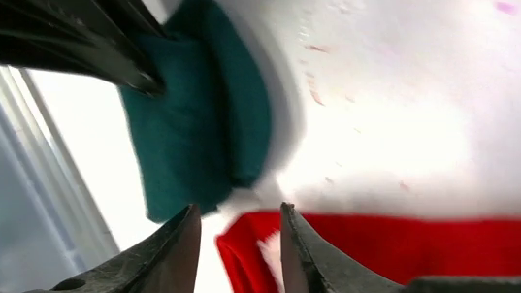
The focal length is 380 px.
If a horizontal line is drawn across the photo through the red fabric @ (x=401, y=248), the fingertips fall above it.
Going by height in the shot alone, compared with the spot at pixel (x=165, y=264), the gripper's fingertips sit higher.
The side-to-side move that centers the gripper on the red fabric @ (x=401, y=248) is 0.063 meters right.
